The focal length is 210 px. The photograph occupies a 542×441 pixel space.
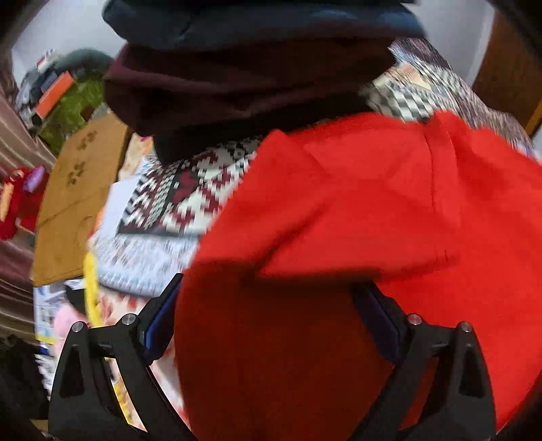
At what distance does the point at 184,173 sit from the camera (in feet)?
0.540

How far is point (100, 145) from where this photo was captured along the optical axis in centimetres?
38.3

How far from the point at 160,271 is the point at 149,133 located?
4.12 inches

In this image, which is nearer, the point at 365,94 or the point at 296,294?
the point at 296,294

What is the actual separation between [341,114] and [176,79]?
157 mm

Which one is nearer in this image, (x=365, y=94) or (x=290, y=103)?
(x=290, y=103)

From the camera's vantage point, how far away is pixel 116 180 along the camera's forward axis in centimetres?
33.9

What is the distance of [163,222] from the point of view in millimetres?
141

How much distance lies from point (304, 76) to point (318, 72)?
0.012 meters

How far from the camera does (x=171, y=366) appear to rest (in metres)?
0.100

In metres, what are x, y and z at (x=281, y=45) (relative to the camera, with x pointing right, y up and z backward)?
(0.007, 0.117, -0.103)

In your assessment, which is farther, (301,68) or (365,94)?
(365,94)

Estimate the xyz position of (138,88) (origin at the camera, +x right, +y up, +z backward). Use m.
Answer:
(-0.085, 0.084, -0.093)

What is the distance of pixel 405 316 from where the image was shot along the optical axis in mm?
67

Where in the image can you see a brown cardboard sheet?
(78, 203)

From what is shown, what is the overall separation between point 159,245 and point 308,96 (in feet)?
0.537

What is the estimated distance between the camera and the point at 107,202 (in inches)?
6.14

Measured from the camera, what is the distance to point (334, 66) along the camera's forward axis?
12.7 cm
